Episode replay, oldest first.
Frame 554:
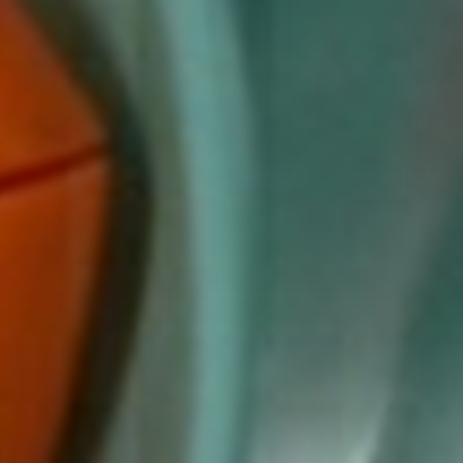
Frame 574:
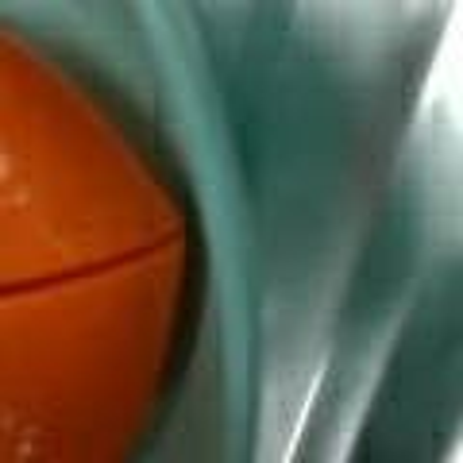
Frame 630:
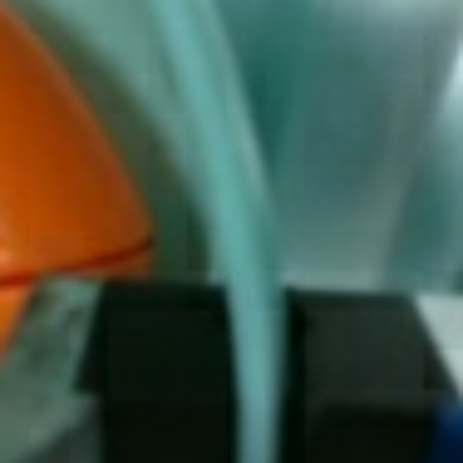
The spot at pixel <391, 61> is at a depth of 96 mm.
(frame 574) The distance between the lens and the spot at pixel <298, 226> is 87 mm.
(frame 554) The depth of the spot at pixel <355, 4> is 96 mm.
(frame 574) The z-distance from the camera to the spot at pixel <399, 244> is 81 mm.
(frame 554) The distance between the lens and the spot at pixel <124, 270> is 92 mm.
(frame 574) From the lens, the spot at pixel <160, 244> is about 68 mm away.
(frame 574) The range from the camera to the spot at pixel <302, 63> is 80 mm.
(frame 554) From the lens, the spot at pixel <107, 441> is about 92 mm away.
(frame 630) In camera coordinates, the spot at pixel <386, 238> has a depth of 101 mm.
